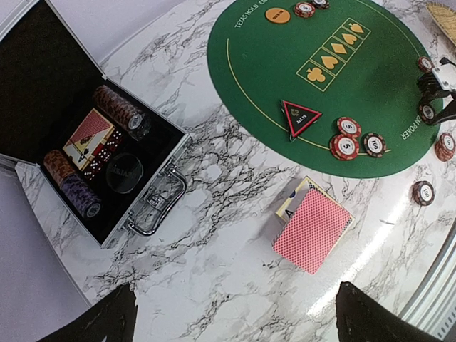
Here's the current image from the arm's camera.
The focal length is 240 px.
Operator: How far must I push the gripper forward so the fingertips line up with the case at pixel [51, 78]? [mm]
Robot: 226 mm
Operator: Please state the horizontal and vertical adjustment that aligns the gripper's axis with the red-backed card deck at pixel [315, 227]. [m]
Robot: 0.100 m right / 0.085 m down
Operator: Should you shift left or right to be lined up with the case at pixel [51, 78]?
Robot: Left
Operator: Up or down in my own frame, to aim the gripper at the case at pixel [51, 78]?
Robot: Up
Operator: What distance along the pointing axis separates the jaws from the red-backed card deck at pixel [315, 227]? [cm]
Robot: 16.3 cm
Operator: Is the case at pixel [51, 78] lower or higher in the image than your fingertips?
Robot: Higher
